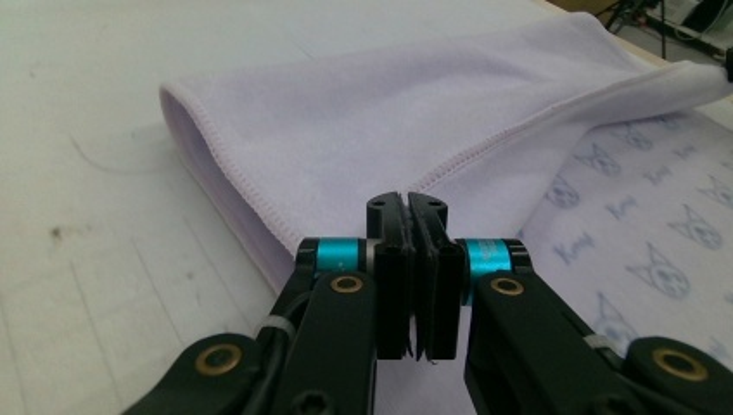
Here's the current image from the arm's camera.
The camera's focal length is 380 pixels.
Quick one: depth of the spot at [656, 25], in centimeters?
Approximately 247.6 cm
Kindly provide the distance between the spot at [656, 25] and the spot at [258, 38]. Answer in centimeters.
Approximately 317.8 cm
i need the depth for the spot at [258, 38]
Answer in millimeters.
Approximately 261 mm
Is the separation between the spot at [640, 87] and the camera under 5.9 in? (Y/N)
N
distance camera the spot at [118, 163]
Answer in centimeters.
Approximately 16.5 cm
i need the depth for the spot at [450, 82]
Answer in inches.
Approximately 9.2 in
